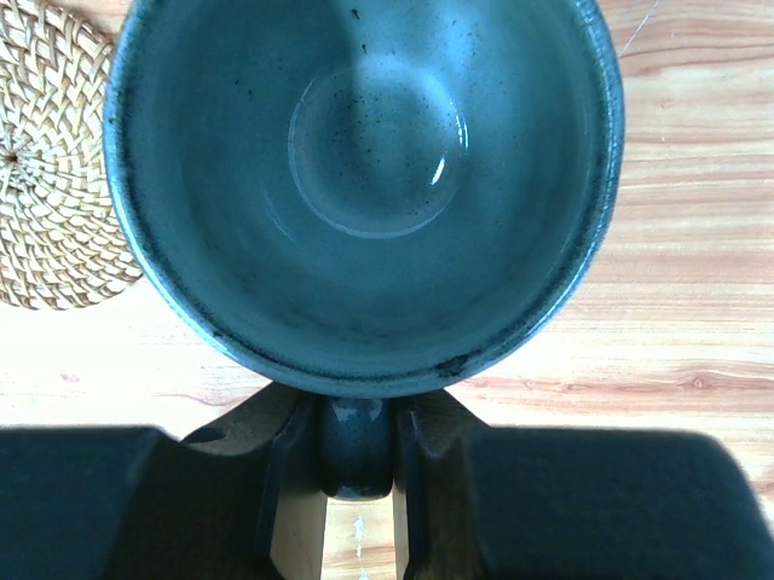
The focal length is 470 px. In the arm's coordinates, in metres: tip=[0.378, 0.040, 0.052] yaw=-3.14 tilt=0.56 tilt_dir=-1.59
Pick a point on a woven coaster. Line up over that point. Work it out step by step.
Woven coaster: at (65, 256)
Where the gripper would land: (363, 348)
Offset right in the image ≈ -0.109 m
Offset up in the image ≈ 0.022 m
Image right, in the arm's axes = (cos(yaw), sin(yaw)) = (cos(-3.14), sin(-3.14)) = (-1.000, -0.002)
Image up, in the arm's axes = (-sin(yaw), cos(yaw)) = (0.002, -1.000)
Move = offset right * image right + offset up * image up = -0.109 * (-1.000, -0.002) + 0.022 * (0.002, -1.000) = (0.109, -0.022) m
New position = tip + move = (0.378, 0.040) + (0.109, -0.022) = (0.487, 0.018) m
Length of the move = sqrt(0.109^2 + (-0.022)^2) = 0.111 m
Lined up before the move (within 0.02 m)? 0.111 >= 0.02, so no
